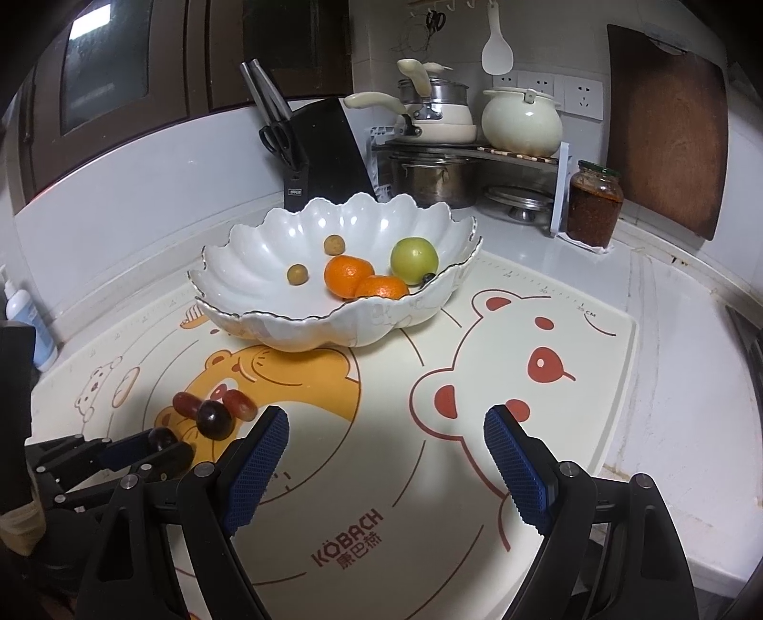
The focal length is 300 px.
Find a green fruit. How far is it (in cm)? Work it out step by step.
Position in the image: (414, 257)
Edge pixels: (400, 240), (423, 275)
Size in the image = √((423 − 400)² + (275 − 240)²) = 42 px
Real size ≈ 4.1 cm
Distance = focal length × real size ÷ size in the image = 300 × 4.1 ÷ 42 = 29.3 cm
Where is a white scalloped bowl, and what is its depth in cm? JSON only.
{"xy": [244, 294], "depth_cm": 28.5}
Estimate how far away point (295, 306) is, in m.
0.278
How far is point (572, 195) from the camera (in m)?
0.385
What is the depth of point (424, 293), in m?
0.185
